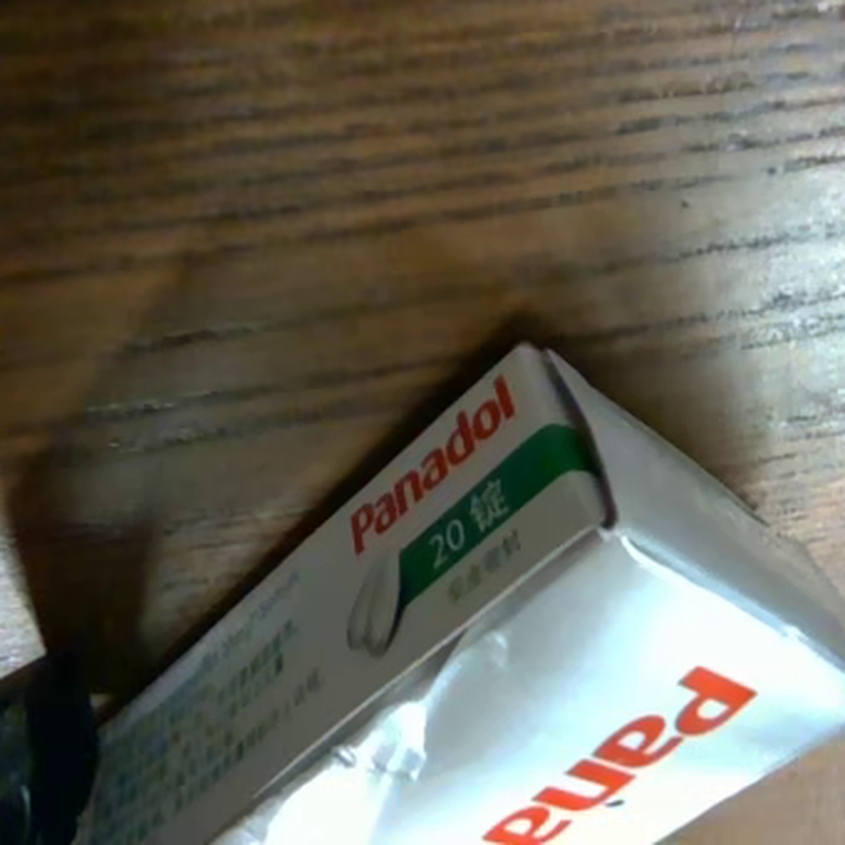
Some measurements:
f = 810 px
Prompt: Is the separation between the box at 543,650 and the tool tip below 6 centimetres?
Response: yes

